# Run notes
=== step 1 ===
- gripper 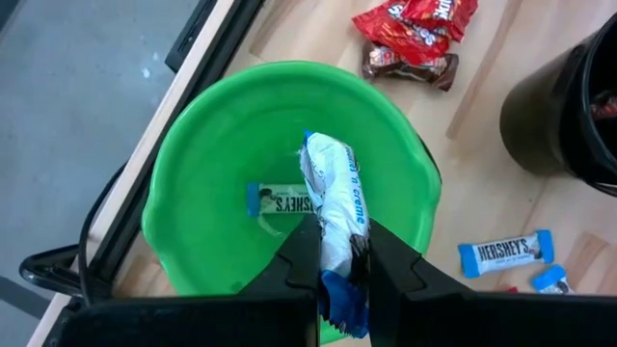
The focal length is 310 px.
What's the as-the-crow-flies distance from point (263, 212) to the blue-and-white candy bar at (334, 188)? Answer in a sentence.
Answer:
Measured point to point, point (263, 212) and the blue-and-white candy bar at (334, 188) are 0.210 m apart.
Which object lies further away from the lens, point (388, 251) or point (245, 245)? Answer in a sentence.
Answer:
Of the pair point (388, 251) and point (245, 245), the one farther out is point (245, 245).
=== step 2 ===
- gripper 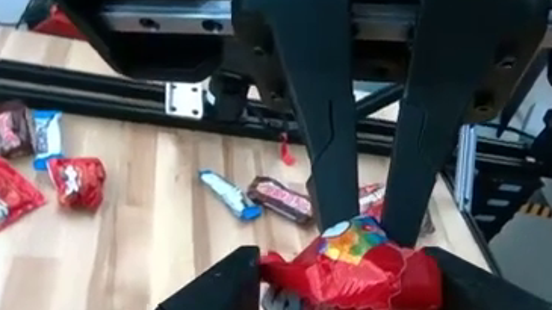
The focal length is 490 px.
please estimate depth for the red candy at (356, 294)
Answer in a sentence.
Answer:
The image puts the red candy at (356, 294) at a depth of 0.094 m.
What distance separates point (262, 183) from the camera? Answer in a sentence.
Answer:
The estimated depth of point (262, 183) from the camera is 0.631 m.
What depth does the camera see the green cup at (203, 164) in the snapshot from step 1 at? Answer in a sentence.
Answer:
The camera sees the green cup at (203, 164) in the snapshot from step 1 at a depth of 0.218 m.
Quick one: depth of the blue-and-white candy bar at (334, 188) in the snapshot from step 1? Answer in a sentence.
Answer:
The z-distance from the camera to the blue-and-white candy bar at (334, 188) in the snapshot from step 1 is 0.100 m.
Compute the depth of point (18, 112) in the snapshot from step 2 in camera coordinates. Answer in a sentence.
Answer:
The camera sees point (18, 112) in the snapshot from step 2 at a depth of 0.602 m.
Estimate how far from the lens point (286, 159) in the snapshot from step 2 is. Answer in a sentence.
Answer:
In camera coordinates, point (286, 159) in the snapshot from step 2 has a depth of 0.707 m.
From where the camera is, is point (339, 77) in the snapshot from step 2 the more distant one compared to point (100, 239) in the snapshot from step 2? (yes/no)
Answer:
No.
